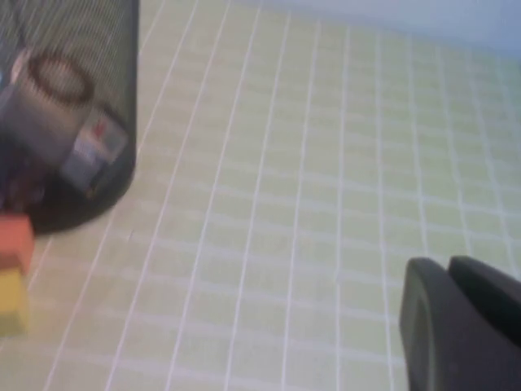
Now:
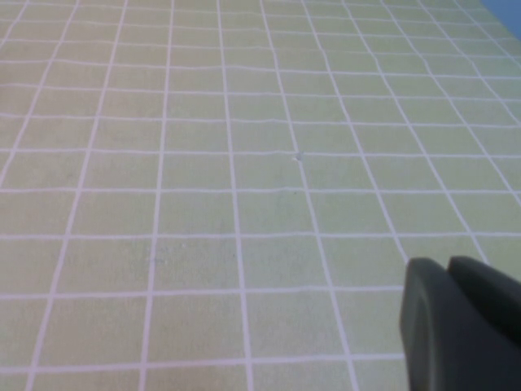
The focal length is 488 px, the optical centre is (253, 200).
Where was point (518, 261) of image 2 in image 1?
out of view
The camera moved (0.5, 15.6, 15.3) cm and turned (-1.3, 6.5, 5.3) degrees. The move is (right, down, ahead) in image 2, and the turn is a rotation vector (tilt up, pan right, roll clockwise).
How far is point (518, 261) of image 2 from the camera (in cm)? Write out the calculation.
Same point in image 1: out of view, so can't triangulate
Estimated depth: about 30.0 cm
